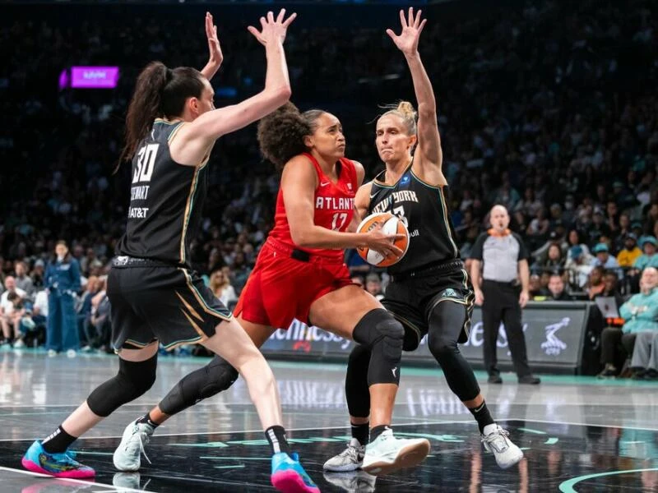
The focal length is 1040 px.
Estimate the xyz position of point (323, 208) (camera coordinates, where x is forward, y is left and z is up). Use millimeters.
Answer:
(5832, 30, 214)

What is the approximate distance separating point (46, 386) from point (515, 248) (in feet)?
19.5

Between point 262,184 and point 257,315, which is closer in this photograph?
point 257,315

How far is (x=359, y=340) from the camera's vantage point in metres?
5.64

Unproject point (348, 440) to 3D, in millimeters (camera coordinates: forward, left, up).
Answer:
(7273, -135, -1351)

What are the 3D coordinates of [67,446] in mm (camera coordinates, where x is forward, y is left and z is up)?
(5648, 1419, -1085)

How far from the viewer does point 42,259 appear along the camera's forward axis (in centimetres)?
2505

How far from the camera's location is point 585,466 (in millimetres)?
6109

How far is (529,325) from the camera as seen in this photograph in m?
15.2

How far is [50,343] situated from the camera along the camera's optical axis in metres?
19.8

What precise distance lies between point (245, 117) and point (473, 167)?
19.9 metres

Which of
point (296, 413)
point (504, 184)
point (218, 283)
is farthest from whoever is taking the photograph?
point (504, 184)

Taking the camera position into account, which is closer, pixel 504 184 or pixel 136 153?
pixel 136 153

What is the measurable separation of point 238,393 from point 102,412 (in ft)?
19.0

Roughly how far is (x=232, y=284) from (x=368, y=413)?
532 inches

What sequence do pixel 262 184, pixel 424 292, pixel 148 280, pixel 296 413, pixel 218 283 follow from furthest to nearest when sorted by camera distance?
1. pixel 262 184
2. pixel 218 283
3. pixel 296 413
4. pixel 424 292
5. pixel 148 280

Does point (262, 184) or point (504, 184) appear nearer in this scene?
point (504, 184)

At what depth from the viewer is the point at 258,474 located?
18.6 ft

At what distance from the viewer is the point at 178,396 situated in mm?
5898

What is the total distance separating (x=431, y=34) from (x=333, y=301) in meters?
24.5

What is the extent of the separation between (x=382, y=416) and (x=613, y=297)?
401 inches

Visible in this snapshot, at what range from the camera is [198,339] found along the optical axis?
201 inches

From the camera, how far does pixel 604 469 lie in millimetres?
5992
